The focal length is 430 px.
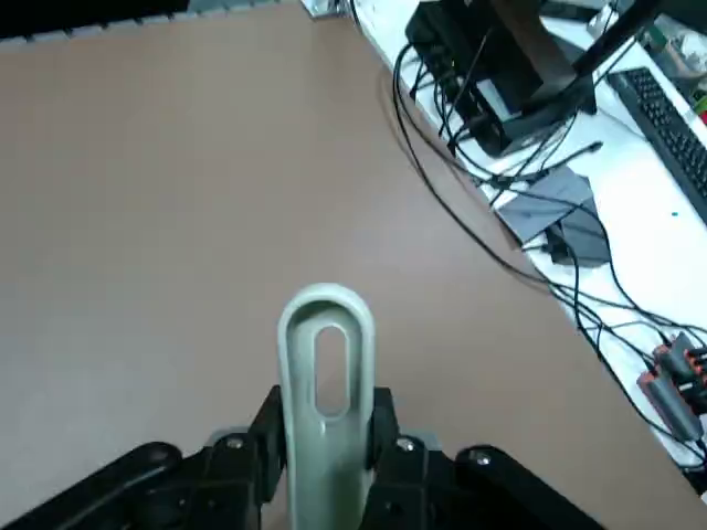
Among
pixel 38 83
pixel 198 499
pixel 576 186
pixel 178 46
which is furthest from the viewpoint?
pixel 576 186

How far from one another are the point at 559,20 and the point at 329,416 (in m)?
1.059

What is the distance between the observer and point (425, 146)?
0.622 meters

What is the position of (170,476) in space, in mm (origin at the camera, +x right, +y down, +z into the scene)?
(-44, 49, 102)

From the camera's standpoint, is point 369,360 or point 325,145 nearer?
point 369,360

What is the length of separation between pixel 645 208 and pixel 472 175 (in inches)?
15.23

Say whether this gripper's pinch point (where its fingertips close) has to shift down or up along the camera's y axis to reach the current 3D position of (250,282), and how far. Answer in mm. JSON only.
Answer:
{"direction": "up", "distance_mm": 39}

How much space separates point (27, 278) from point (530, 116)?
0.667 meters

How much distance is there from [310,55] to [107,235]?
0.377 m

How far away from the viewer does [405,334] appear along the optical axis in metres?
0.502

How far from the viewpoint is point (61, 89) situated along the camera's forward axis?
46.0 centimetres

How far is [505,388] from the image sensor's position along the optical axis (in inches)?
20.66

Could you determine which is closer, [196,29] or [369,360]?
[369,360]

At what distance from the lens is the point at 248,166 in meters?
0.508

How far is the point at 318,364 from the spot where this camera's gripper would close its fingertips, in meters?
0.296

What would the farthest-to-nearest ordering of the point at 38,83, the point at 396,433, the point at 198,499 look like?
the point at 38,83 > the point at 396,433 > the point at 198,499

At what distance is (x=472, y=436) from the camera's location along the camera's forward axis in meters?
0.486

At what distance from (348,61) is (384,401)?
0.608 metres

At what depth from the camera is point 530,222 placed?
609 millimetres

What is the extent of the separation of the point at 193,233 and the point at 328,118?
247mm

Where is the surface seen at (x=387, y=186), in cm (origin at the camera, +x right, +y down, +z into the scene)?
(4.2, -11.3, 57.1)

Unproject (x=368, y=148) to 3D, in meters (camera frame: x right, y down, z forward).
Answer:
(0.018, -0.167, 0.583)

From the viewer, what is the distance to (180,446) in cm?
38.1

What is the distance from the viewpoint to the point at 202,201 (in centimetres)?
47.2

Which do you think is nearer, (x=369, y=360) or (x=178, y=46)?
(x=369, y=360)

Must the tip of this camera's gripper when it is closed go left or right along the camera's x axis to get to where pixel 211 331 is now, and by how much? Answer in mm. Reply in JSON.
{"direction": "left", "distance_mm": 135}

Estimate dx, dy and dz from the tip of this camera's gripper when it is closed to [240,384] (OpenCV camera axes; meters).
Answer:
(-0.104, 0.061, 0.262)
